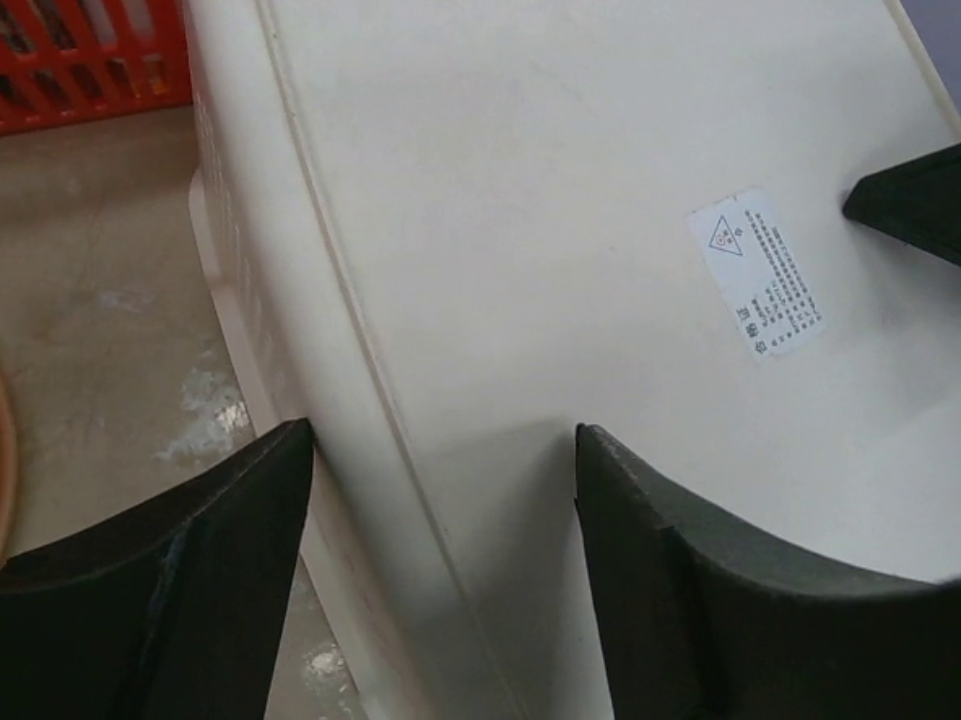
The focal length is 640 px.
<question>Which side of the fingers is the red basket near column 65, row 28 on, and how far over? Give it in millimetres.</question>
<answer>148 left</answer>
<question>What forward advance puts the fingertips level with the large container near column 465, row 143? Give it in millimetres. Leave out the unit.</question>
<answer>59</answer>
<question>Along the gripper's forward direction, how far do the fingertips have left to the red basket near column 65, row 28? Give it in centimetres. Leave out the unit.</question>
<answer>16.7</answer>
